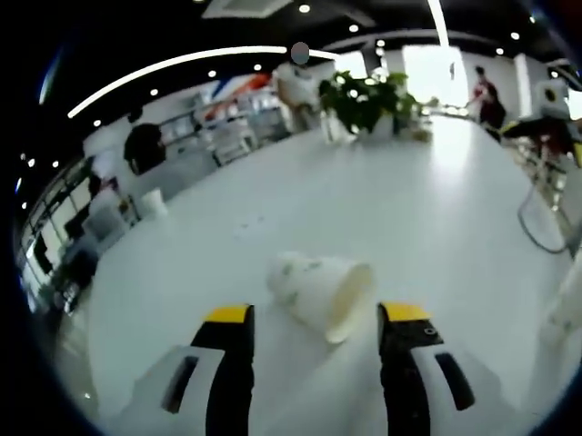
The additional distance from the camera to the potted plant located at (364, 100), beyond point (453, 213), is 262 mm.
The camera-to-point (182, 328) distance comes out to 187 mm.
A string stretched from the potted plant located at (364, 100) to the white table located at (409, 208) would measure 439 mm.
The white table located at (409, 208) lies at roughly 304 mm from the camera.
